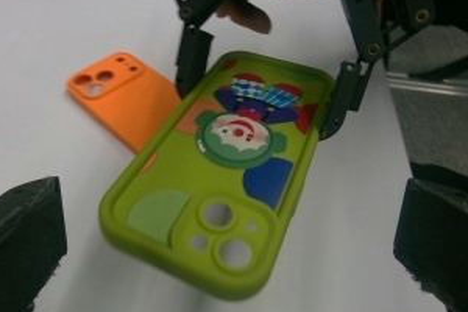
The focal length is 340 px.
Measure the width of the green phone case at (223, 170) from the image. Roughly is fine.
Best guess: 7 centimetres.

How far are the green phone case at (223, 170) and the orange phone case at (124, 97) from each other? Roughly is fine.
Somewhere around 18 centimetres.

